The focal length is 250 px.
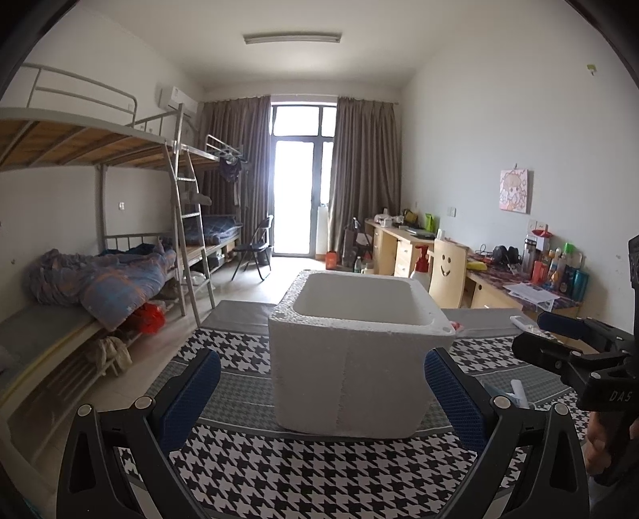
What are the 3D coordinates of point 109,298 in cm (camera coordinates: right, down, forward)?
(-106.1, 17.1, 90.1)

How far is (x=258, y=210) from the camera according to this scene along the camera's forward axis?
3.77 meters

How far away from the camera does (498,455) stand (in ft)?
0.12

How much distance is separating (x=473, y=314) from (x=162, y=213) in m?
3.61

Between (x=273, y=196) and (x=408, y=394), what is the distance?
3911mm

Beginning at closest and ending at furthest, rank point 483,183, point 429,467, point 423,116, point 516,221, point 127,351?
point 429,467, point 127,351, point 516,221, point 483,183, point 423,116

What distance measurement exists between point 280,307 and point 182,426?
0.18 m

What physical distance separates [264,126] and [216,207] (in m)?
1.51

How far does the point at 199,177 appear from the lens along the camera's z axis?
3626 millimetres

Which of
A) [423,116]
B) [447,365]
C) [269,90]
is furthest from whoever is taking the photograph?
[269,90]

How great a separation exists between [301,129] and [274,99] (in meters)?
0.71

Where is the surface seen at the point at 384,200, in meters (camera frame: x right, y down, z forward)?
(1.042, -0.952, 3.804)

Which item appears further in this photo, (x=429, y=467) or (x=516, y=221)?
(x=516, y=221)

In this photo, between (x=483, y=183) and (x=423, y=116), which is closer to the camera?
(x=483, y=183)

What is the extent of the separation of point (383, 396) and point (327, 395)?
58 mm

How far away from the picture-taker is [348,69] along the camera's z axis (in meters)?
2.94

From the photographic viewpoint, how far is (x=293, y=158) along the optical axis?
381.6 cm

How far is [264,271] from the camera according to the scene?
334.0cm

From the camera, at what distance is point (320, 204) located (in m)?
3.99

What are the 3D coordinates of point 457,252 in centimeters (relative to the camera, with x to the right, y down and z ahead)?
(71.0, -4.9, 113.5)

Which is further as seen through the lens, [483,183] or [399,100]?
[399,100]

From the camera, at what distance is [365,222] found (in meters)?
3.79

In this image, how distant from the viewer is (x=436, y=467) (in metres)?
0.18
